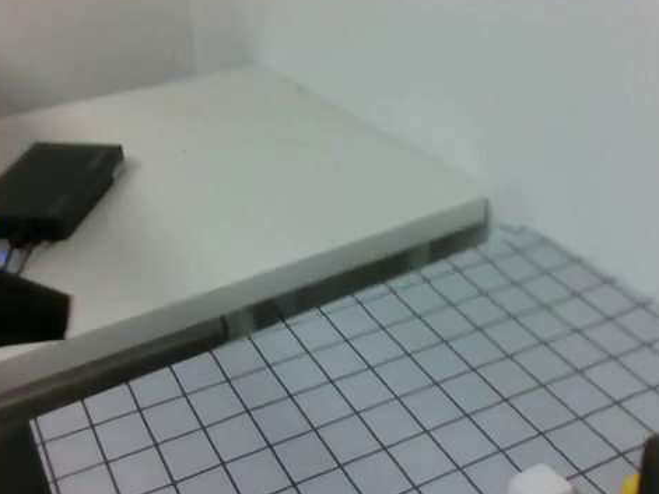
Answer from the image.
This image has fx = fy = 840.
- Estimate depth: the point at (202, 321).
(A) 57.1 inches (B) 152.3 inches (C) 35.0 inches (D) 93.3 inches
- (C) 35.0 inches
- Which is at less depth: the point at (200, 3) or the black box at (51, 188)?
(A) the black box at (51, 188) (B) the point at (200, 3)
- (A) the black box at (51, 188)
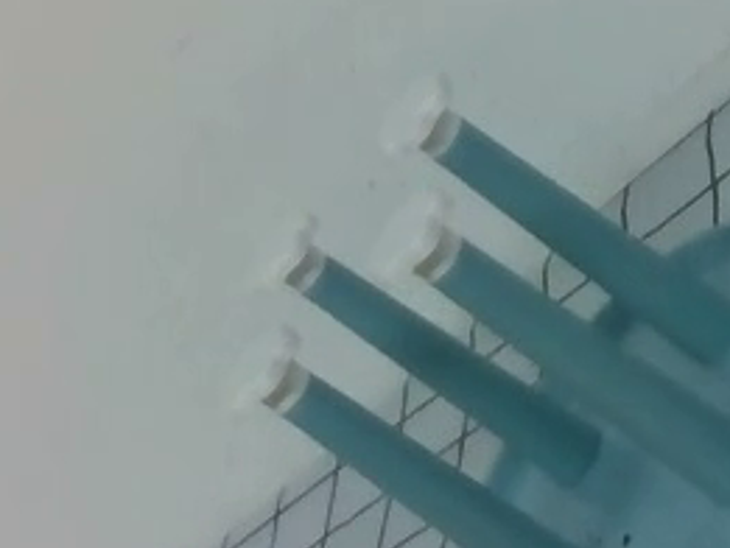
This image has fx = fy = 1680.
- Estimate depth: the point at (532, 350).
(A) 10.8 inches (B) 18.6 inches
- (B) 18.6 inches
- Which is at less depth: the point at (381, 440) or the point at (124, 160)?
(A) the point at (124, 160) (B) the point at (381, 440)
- (B) the point at (381, 440)
